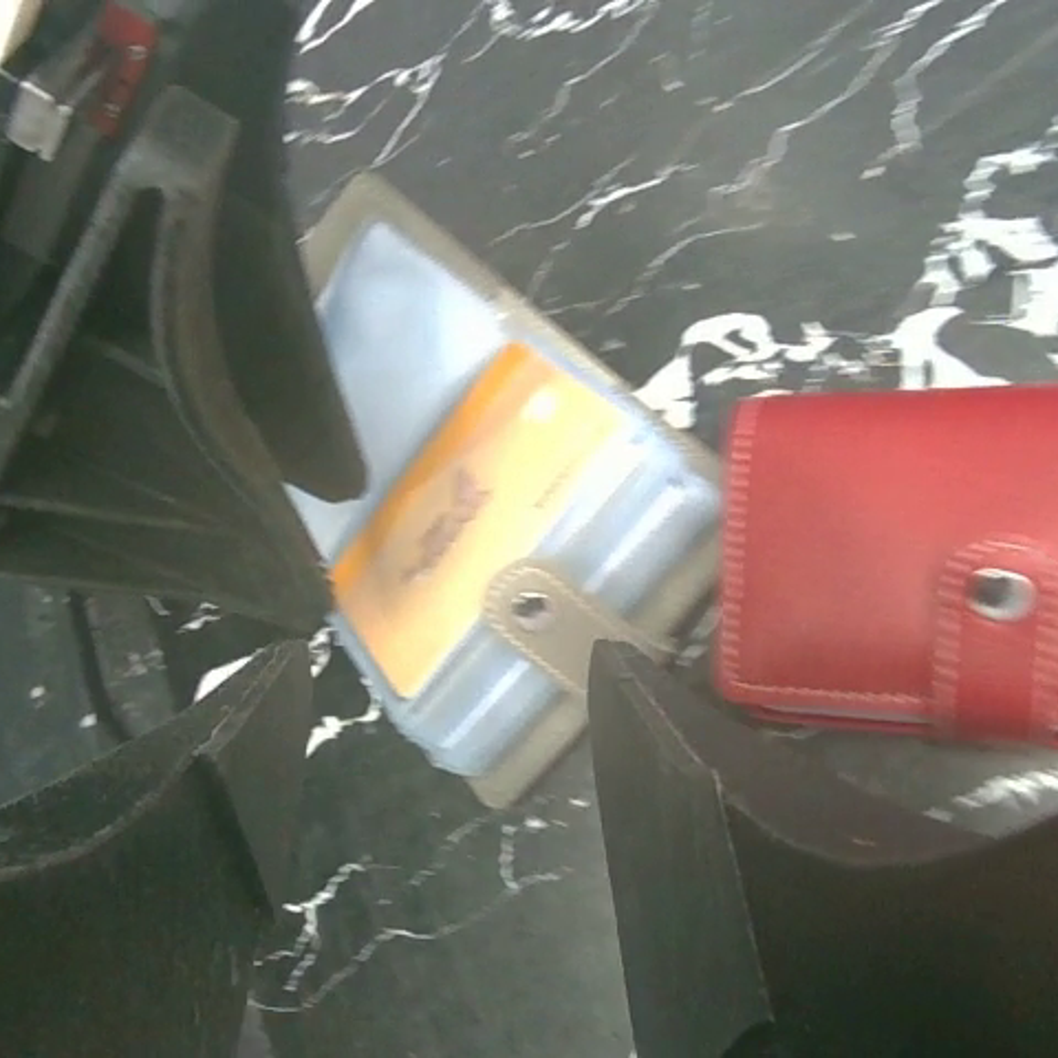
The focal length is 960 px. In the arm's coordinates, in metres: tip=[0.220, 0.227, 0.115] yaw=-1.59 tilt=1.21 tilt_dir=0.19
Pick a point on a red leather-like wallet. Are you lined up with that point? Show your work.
Red leather-like wallet: at (1045, 563)
Spot straight below the gripper: (643, 716)
Error right in the image ≈ 0.088 m
Error up in the image ≈ 0.020 m
Image right, in the arm's axes = (cos(yaw), sin(yaw)) = (cos(-1.59), sin(-1.59)) = (-0.019, -1.000)
Image up, in the arm's axes = (-sin(yaw), cos(yaw)) = (1.000, -0.019)
Move = error right × image right + error up × image up = 0.088 × (-0.019, -1.000) + 0.020 × (1.000, -0.019) = (0.018, -0.088) m
Goal = tip + move = (0.220, 0.227) + (0.018, -0.088) = (0.238, 0.139) m
Distance to move = √(0.018² + (-0.088)²) = 0.090 m
Lined up (within 0.02 m)? 0.090 ≥ 0.02, so no
